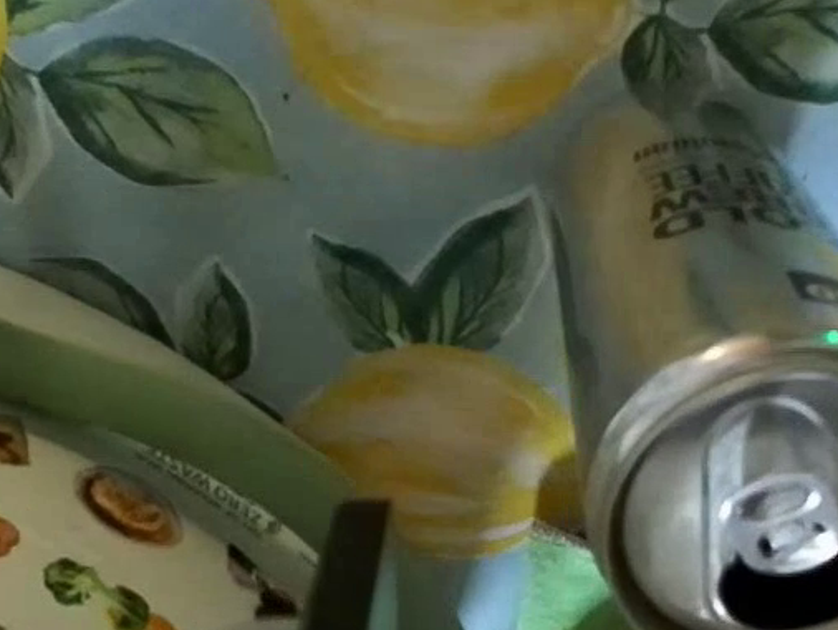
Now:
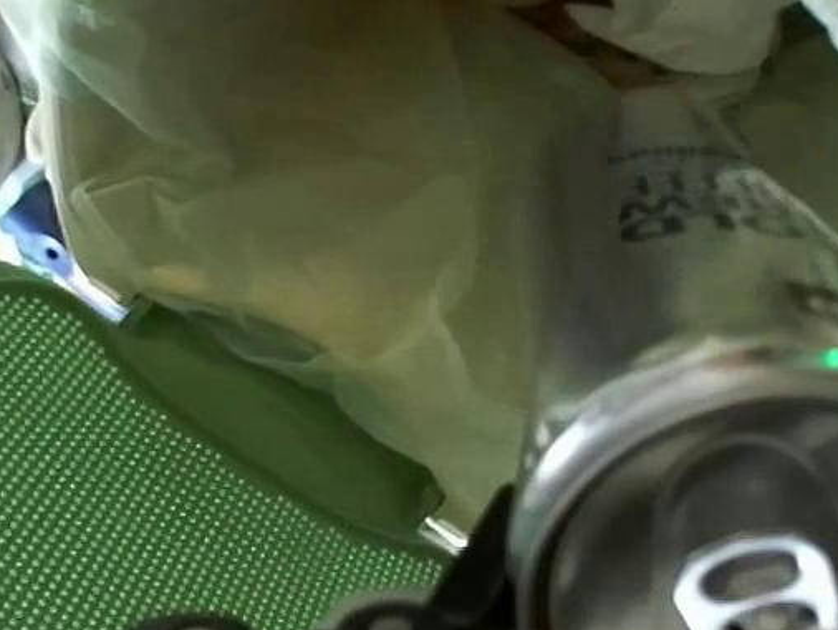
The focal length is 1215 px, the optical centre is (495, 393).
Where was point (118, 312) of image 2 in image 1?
out of view
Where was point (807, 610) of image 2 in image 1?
moved
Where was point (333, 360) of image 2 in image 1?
out of view
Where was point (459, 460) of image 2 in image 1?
out of view
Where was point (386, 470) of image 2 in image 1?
out of view
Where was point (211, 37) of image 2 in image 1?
out of view
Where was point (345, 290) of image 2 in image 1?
out of view
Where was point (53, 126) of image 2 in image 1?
out of view
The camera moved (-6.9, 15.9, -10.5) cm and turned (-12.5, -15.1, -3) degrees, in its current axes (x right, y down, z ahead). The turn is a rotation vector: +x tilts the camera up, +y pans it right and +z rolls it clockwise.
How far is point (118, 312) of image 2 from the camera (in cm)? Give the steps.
Same point in image 1: out of view, so can't triangulate
Depth by eye ≈ 37.9 cm
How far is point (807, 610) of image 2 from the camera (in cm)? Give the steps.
Same point in image 1: it moved, so can't triangulate
Depth by eye ≈ 12.6 cm
